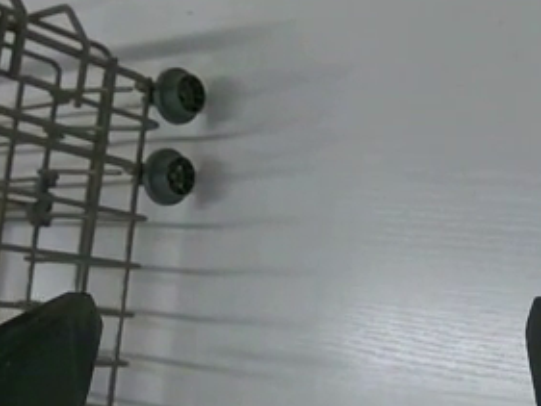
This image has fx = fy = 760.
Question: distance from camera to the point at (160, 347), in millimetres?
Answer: 496

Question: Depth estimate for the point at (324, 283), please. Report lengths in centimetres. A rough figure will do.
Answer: 43

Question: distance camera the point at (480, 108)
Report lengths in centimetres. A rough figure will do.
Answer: 39

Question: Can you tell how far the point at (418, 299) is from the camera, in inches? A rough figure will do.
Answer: 15

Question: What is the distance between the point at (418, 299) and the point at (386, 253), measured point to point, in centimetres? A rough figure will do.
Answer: 3

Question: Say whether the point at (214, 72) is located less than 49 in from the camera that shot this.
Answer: yes

